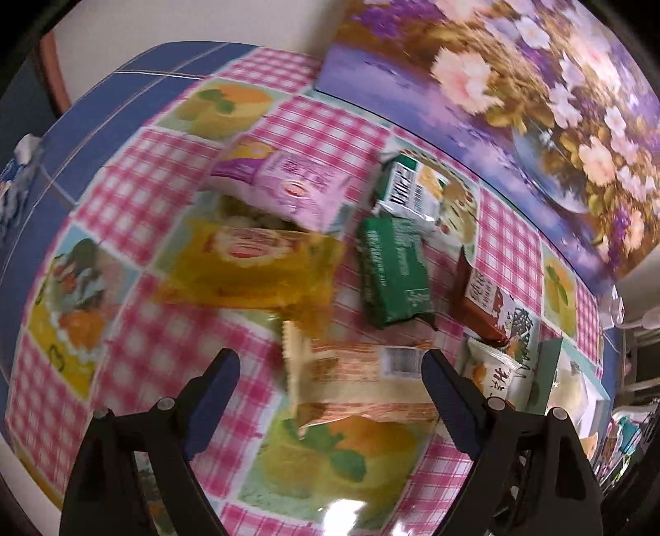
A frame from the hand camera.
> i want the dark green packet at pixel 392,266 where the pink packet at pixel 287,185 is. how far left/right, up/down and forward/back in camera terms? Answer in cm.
6.9 left, then 5.4 up, then 0.7 back
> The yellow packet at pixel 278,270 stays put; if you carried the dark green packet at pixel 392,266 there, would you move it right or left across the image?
left
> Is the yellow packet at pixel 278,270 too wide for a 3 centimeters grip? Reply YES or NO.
YES.
